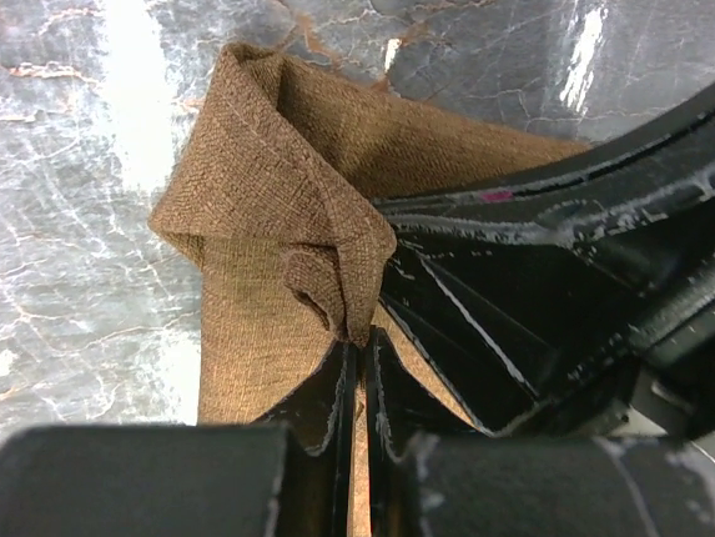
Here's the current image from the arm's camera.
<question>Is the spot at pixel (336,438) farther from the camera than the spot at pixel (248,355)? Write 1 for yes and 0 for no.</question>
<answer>0</answer>
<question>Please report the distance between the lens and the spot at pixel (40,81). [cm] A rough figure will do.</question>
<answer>The spot at pixel (40,81) appears at a camera distance of 13 cm.</answer>
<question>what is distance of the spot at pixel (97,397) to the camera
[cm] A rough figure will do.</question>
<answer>The scene depth at the spot at pixel (97,397) is 19 cm.</answer>
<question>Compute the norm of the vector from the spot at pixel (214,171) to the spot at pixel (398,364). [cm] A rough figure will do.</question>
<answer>The direct distance between the spot at pixel (214,171) and the spot at pixel (398,364) works out to 7 cm.</answer>
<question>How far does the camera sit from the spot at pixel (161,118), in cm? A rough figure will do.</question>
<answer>The range from the camera to the spot at pixel (161,118) is 14 cm.</answer>
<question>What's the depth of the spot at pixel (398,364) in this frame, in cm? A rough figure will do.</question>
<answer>The spot at pixel (398,364) sits 11 cm from the camera.</answer>
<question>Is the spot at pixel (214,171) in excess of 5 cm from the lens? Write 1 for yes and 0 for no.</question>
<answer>1</answer>
